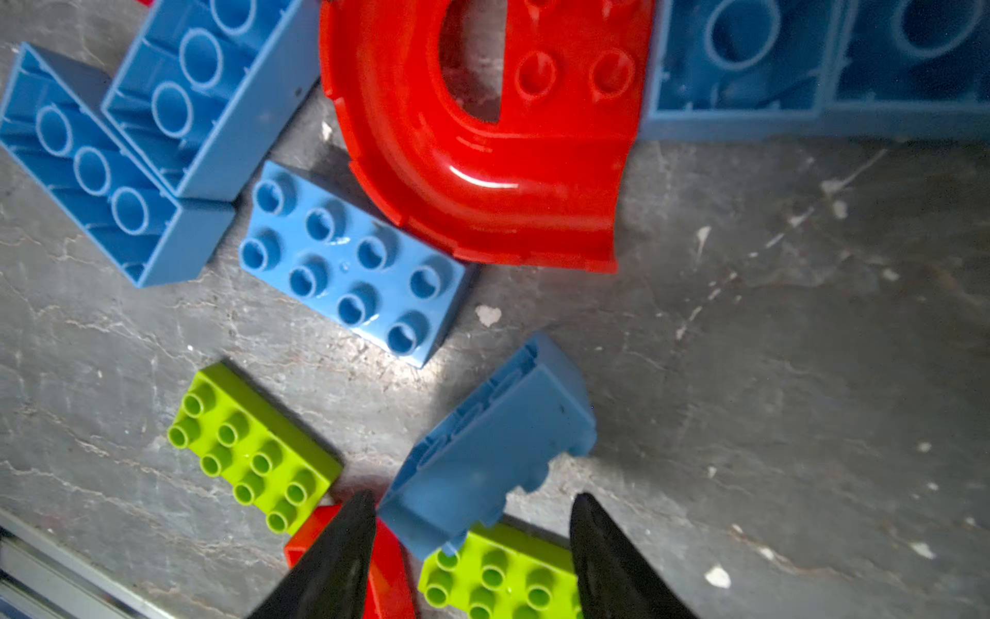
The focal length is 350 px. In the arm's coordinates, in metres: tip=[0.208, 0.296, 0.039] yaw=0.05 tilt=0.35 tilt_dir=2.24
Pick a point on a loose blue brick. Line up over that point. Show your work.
Loose blue brick: pixel (493, 444)
Going straight down, the gripper lands at: (470, 507)
Offset right in the image ≈ 0.006 m
Offset up in the image ≈ 0.020 m
Image right, in the arm's axes = (cos(yaw), sin(yaw)) = (cos(0.05), sin(0.05)) = (0.999, 0.050)
Image up, in the arm's axes = (-sin(yaw), cos(yaw)) = (-0.050, 0.999)
Move = offset right × image right + offset up × image up = 0.006 × (0.999, 0.050) + 0.020 × (-0.050, 0.999) = (0.005, 0.020) m
Goal = tip + move = (0.208, 0.296) + (0.005, 0.020) = (0.213, 0.316) m
Length of the move = √(0.005² + 0.020²) = 0.021 m
Already lined up (within 0.02 m)? 0.021 ≥ 0.02, so no
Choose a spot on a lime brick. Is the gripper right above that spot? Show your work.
Lime brick: pixel (503, 576)
Going straight down, the gripper lands at: (470, 507)
Offset right in the image ≈ 0.007 m
Offset up in the image ≈ -0.035 m
Image right, in the arm's axes = (cos(yaw), sin(yaw)) = (cos(0.05), sin(0.05)) = (0.999, 0.050)
Image up, in the arm's axes = (-sin(yaw), cos(yaw)) = (-0.050, 0.999)
Move = offset right × image right + offset up × image up = 0.007 × (0.999, 0.050) + (-0.035) × (-0.050, 0.999) = (0.009, -0.035) m
Goal = tip + move = (0.208, 0.296) + (0.009, -0.035) = (0.217, 0.261) m
Length of the move = √(0.009² + (-0.035)²) = 0.036 m
Lined up (within 0.02 m)? 0.036 ≥ 0.02, so no
